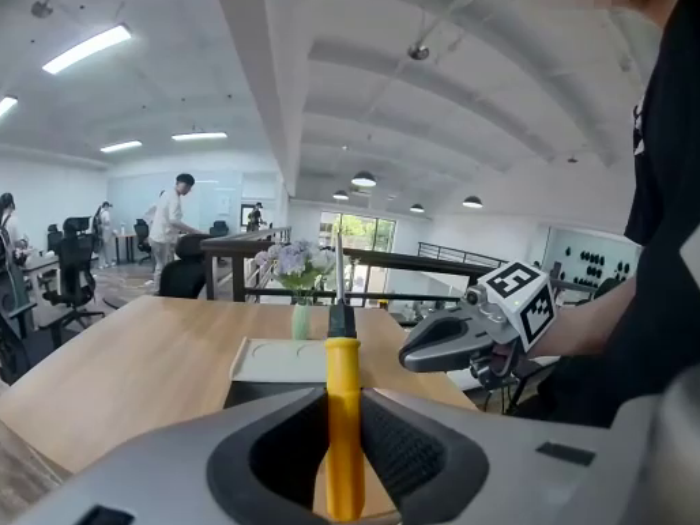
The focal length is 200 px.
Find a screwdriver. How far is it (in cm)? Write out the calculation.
Position in the image: (342, 366)
Endpoints: (326, 387), (360, 387)
Apparent size = 360 - 326 = 34 px
Actual size: about 1.9 cm
Depth = focal length * actual size / apparent size = 200 * 1.9 / 34 = 11.2 cm
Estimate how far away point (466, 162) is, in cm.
423.3
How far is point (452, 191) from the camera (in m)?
5.49
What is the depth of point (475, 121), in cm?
278.2
